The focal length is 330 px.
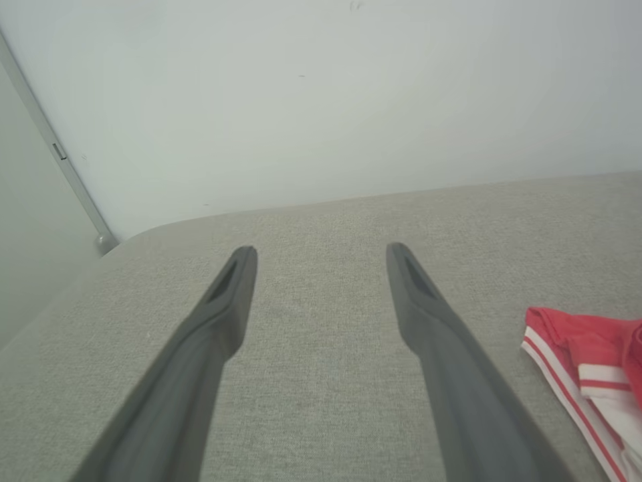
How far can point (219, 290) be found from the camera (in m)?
0.090

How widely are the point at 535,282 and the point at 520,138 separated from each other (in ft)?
1.463

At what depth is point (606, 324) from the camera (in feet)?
0.632

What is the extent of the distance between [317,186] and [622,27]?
23.47 inches

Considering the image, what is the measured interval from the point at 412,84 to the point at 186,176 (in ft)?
1.687

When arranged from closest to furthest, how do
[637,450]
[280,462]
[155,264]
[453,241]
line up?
[637,450] < [280,462] < [453,241] < [155,264]

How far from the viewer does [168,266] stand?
1.321ft

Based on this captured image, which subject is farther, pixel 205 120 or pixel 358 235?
pixel 205 120

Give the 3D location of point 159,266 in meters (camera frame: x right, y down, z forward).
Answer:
(-0.197, 0.030, 0.407)

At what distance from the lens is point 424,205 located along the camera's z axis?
1.355 ft

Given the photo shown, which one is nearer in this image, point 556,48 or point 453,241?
point 453,241

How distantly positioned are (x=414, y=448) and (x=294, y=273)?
7.49 inches

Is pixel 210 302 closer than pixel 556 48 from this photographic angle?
Yes

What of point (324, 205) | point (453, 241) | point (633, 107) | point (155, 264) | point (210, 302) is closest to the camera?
point (210, 302)

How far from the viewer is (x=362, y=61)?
0.556 m

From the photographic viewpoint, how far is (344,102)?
1.964 feet

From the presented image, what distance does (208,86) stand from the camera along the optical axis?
0.620m

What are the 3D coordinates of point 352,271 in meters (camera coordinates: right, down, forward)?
(0.031, 0.030, 0.319)

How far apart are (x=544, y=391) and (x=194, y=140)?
0.704 meters

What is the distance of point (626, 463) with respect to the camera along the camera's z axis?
0.146m

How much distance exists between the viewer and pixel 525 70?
526 millimetres

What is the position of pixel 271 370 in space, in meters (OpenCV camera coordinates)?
(-0.036, 0.094, 0.242)

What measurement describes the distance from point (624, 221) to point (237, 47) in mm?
624
